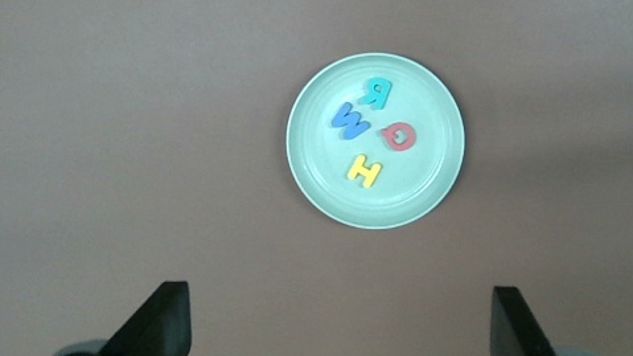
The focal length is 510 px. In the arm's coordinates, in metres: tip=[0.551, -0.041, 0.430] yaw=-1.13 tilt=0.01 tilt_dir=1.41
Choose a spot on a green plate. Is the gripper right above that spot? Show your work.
Green plate: pixel (374, 142)
Where the gripper would land: (369, 141)
Offset right in the picture ≈ 0.006 m
Offset up in the picture ≈ -0.001 m
Picture right, in the arm's axes = (cos(yaw), sin(yaw)) = (cos(-1.13), sin(-1.13)) = (0.427, -0.904)
Picture up, in the arm's axes = (-sin(yaw), cos(yaw)) = (0.904, 0.427)
Move = offset right · picture right + offset up · picture up = 0.006 · (0.427, -0.904) + (-0.001) · (0.904, 0.427) = (0.002, -0.006) m
Target = tip + move = (0.551, -0.041) + (0.002, -0.006) = (0.553, -0.047) m
Distance to move = √(0.002² + (-0.006)²) = 0.006 m
Lined up (within 0.02 m)? 0.006 < 0.02, so yes
